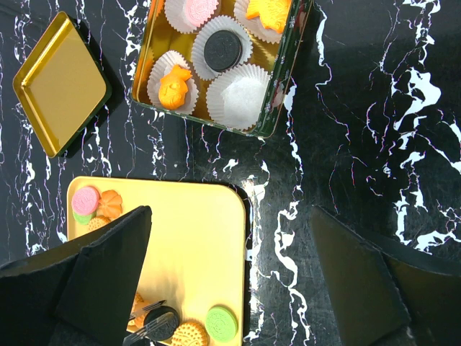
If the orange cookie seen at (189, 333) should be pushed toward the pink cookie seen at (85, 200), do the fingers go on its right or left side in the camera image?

right

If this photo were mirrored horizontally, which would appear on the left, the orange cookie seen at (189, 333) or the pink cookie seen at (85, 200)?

the orange cookie

